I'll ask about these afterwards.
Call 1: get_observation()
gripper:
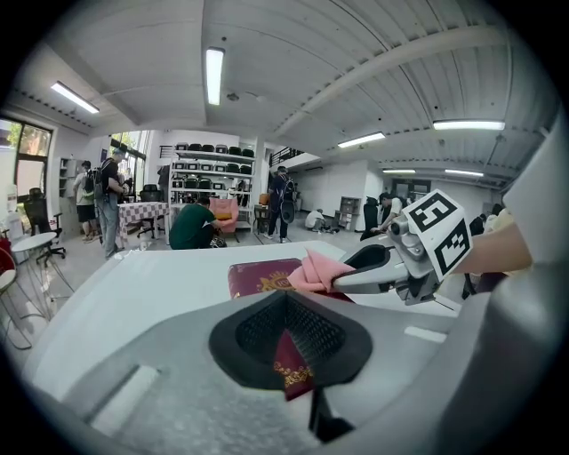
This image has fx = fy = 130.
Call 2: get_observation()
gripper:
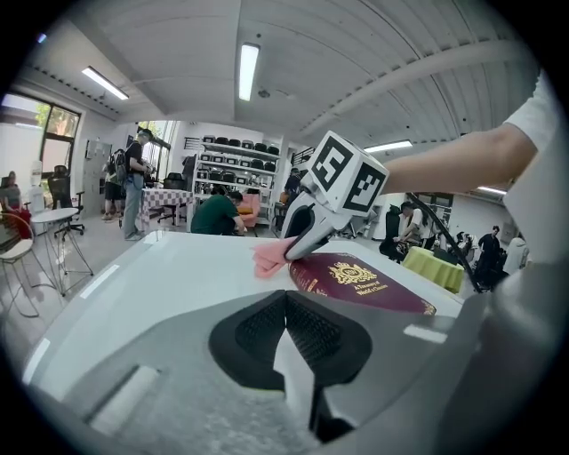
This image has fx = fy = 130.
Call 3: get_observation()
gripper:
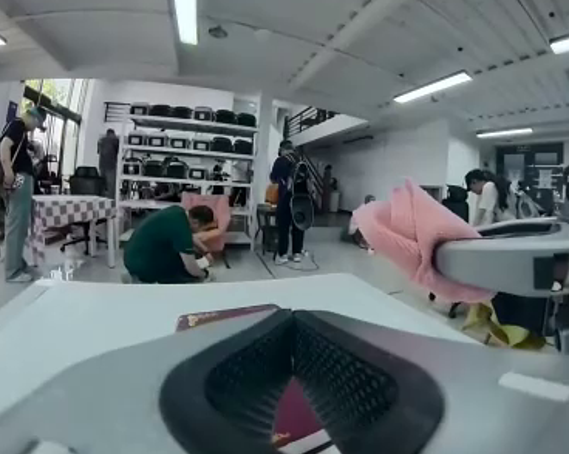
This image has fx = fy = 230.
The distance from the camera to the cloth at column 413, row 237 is 0.5 ft.
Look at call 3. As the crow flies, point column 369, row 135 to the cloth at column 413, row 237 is 21.4 ft.
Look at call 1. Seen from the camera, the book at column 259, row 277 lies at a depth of 0.7 ft.
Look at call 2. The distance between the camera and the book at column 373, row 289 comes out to 0.6 ft.
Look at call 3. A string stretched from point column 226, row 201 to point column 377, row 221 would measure 10.2 ft.
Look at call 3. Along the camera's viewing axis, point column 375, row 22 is 5.7 ft out.
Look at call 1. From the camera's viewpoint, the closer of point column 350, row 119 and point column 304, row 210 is point column 350, row 119.
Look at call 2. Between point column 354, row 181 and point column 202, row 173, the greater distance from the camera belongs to point column 202, row 173.
